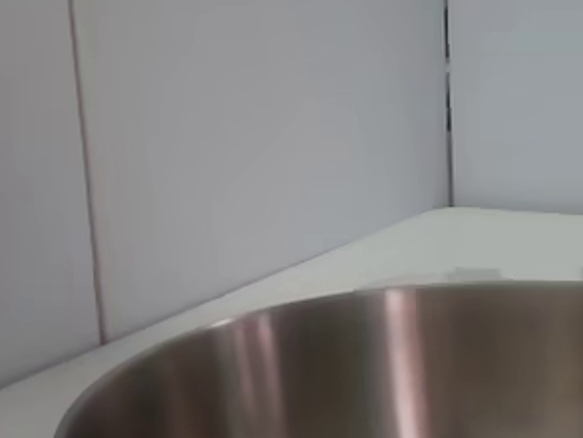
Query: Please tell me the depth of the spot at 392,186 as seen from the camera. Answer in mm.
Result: 909
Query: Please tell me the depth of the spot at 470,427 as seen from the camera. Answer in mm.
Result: 393
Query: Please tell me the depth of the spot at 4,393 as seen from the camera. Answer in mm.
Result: 602
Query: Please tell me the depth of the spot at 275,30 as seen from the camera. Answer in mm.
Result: 770
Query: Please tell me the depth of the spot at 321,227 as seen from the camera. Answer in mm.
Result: 835
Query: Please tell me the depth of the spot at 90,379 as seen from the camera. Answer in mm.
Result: 615
